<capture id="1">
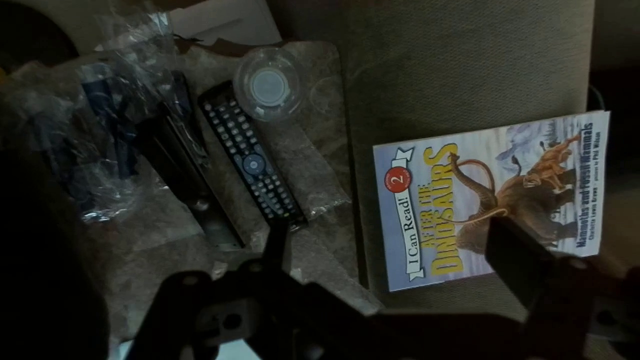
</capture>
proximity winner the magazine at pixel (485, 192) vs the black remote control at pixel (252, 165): The magazine.
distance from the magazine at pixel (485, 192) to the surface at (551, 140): 7.9 centimetres.
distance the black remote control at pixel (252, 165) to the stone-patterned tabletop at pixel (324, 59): 15.8 centimetres.
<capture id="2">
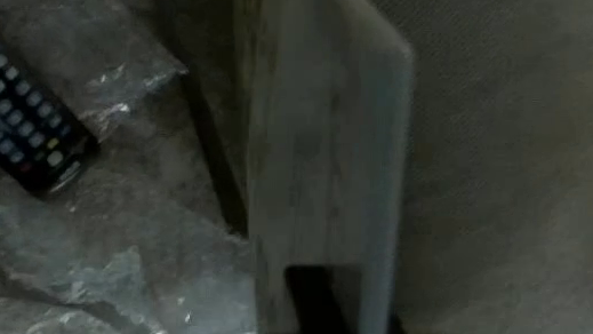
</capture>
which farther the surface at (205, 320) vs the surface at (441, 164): The surface at (205, 320).
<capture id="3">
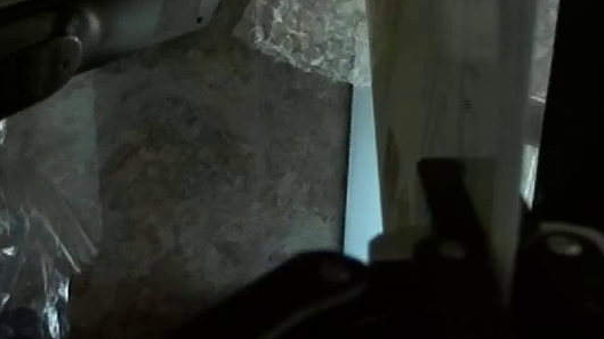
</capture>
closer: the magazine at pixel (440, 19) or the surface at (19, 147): The magazine at pixel (440, 19).
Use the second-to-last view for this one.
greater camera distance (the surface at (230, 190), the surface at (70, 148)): The surface at (230, 190).
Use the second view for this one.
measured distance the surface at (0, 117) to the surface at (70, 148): 4.2 centimetres.
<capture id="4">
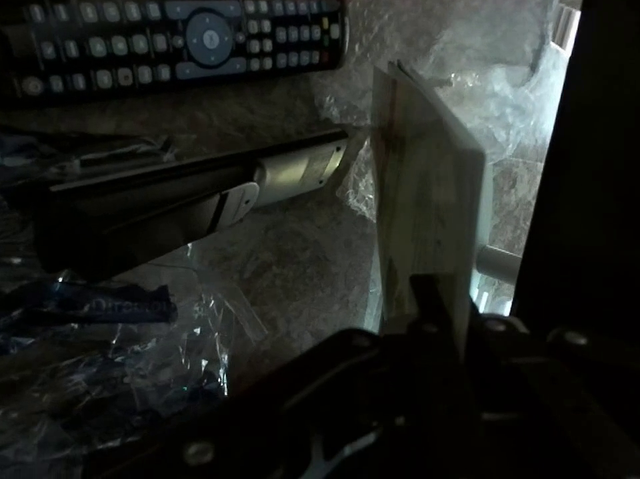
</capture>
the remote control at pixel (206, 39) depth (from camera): 25.4 centimetres.
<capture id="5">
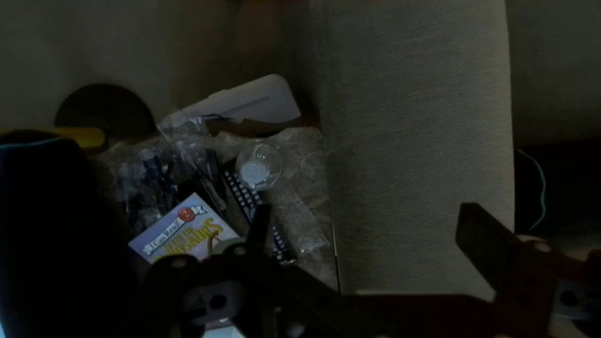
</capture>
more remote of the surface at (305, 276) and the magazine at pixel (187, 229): The magazine at pixel (187, 229).
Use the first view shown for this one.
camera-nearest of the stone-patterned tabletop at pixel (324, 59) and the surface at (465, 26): The surface at (465, 26).
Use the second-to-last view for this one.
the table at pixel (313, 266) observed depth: 39.2 centimetres.
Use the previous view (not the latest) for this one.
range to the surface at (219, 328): 28.8 centimetres.
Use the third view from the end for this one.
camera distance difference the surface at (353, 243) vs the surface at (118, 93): 13.3 centimetres.
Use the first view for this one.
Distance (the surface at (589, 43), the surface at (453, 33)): 16.1 centimetres.
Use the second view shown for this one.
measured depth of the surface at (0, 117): 41.6 centimetres.
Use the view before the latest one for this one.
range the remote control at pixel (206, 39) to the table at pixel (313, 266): 19.3 centimetres.
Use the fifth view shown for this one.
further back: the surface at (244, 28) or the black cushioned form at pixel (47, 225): The surface at (244, 28).
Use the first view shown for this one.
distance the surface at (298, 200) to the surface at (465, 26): 27.7 centimetres.
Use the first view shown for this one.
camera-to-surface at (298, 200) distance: 48.3 centimetres.
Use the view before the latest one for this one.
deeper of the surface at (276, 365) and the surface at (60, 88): The surface at (276, 365).
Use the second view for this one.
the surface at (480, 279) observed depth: 48.2 centimetres.
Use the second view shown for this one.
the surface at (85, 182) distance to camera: 47.1 centimetres.
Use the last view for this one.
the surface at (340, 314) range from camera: 7.8 centimetres.
